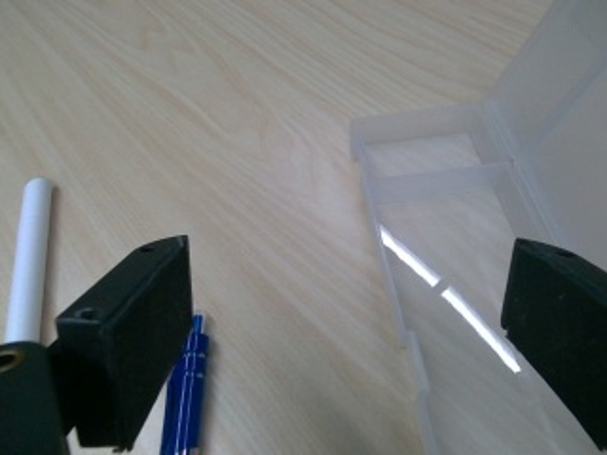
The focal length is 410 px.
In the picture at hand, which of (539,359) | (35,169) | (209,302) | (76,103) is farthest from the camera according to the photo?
(76,103)

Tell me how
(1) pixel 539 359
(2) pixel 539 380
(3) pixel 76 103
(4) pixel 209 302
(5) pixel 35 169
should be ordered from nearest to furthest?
(1) pixel 539 359, (2) pixel 539 380, (4) pixel 209 302, (5) pixel 35 169, (3) pixel 76 103

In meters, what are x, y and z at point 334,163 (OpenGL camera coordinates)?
(0.017, 0.035, -0.226)

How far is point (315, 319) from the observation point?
0.181 meters

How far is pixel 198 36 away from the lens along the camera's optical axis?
0.980 ft

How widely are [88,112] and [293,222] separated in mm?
159

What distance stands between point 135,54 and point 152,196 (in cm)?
13.3

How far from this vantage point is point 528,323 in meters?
0.089

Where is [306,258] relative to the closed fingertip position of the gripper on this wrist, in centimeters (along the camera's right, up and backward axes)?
(-0.8, -0.8, -8.5)

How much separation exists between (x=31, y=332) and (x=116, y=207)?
0.239 ft

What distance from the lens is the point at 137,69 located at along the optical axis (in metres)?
0.283

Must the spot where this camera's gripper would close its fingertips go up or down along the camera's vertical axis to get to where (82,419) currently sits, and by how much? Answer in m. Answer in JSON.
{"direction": "down", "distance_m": 0.025}

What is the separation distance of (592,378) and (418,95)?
21.1cm

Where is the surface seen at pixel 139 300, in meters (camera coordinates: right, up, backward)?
(-0.028, -0.013, -0.071)

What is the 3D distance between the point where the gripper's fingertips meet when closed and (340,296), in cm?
7.7

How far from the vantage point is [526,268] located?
8.9 centimetres

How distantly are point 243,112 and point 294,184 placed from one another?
6.6 centimetres

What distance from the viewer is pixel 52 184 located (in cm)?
22.7

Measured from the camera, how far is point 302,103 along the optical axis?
0.833 feet

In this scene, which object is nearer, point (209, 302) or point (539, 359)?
point (539, 359)

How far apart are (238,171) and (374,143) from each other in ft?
0.257

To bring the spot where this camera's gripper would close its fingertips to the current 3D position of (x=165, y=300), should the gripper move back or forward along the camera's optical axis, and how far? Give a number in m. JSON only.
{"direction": "back", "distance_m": 0.030}

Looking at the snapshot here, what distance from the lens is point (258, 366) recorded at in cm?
17.1

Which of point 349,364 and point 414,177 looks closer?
point 349,364

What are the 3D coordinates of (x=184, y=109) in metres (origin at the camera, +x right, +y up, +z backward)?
(-0.074, 0.074, -0.259)

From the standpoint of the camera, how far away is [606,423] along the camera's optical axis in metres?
0.068

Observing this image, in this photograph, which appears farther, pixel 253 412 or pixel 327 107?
pixel 327 107
